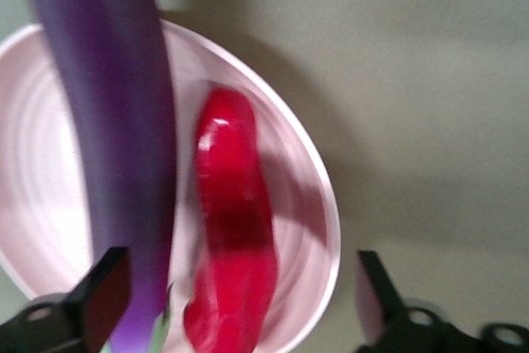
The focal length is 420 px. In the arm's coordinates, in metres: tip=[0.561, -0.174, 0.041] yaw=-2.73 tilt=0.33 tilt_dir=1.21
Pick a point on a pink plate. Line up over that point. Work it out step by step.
Pink plate: pixel (0, 170)
Spot straight below the gripper: (248, 265)
Error right in the image ≈ -0.145 m
Error up in the image ≈ 0.018 m
Image right, in the arm's axes = (cos(yaw), sin(yaw)) = (cos(-2.73), sin(-2.73)) = (-0.916, -0.400)
Image up, in the arm's axes = (-sin(yaw), cos(yaw)) = (0.400, -0.916)
Move = error right × image right + error up × image up = -0.145 × (-0.916, -0.400) + 0.018 × (0.400, -0.916) = (0.140, 0.042) m
Goal = tip + move = (0.561, -0.174) + (0.140, 0.042) = (0.701, -0.132) m
Length of the move = √(0.140² + 0.042²) = 0.146 m
Already lined up (within 0.02 m)? 0.146 ≥ 0.02, so no
